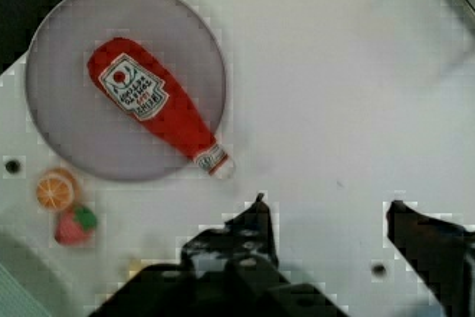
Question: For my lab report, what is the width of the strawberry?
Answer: 1.7 inches

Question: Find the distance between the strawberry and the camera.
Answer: 21.0 inches

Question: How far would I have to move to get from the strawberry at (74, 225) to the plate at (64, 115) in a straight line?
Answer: 5.2 inches

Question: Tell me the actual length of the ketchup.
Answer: 8.2 inches

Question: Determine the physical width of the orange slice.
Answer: 1.8 inches

